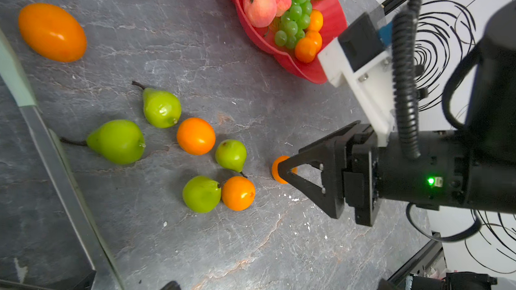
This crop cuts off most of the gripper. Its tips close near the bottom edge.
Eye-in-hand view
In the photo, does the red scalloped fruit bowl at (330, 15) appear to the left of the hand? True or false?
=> false
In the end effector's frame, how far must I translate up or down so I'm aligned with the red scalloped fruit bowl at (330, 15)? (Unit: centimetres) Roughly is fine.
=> The gripper's vertical error to the red scalloped fruit bowl at (330, 15), expressed in its own frame, is 15 centimetres up.
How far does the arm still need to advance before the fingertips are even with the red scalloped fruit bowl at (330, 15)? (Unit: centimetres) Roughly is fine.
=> The approach-axis offset between the TCP and the red scalloped fruit bowl at (330, 15) is 38 centimetres.
